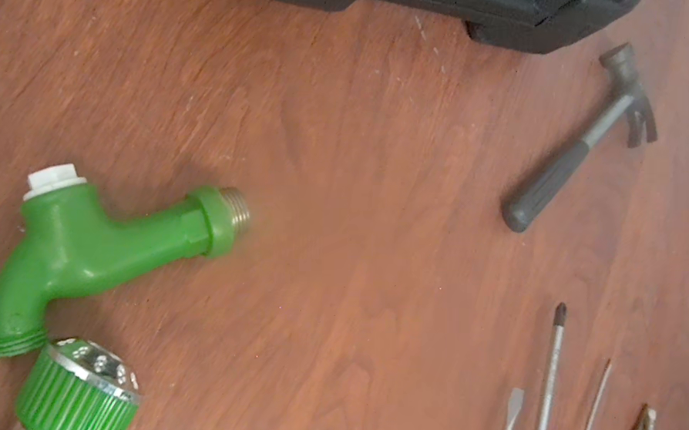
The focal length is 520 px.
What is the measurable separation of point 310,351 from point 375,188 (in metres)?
0.089

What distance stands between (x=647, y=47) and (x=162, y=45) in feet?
1.311

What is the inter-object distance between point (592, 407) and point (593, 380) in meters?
0.017

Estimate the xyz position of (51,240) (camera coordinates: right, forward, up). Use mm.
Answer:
(-102, 164, -8)

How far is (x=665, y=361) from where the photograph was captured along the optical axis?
0.429 metres

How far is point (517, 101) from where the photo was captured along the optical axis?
36.4 centimetres

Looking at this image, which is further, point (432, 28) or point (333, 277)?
point (432, 28)

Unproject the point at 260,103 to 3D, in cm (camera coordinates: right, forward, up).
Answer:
(-4.2, 24.9, 4.8)

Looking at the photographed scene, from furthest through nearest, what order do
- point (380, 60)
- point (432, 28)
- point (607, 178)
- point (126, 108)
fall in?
1. point (607, 178)
2. point (432, 28)
3. point (380, 60)
4. point (126, 108)

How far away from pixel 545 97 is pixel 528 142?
0.036 metres

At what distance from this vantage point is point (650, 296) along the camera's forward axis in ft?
1.404

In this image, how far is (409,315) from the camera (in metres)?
0.287

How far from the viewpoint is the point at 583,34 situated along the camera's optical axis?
1.121 ft

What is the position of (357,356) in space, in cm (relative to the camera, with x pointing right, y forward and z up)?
(0.5, 26.2, -6.8)

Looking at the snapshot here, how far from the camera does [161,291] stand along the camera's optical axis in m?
0.205

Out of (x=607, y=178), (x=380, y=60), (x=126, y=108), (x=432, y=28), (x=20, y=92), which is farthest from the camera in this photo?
(x=607, y=178)

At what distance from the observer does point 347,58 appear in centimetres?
28.5

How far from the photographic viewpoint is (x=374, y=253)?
27.7 centimetres

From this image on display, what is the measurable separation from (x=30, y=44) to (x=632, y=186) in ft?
1.343

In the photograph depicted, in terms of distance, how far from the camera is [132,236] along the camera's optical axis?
182mm

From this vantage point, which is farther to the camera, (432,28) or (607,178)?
(607,178)

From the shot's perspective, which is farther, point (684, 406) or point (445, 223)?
point (684, 406)

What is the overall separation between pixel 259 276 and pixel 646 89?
36.8cm
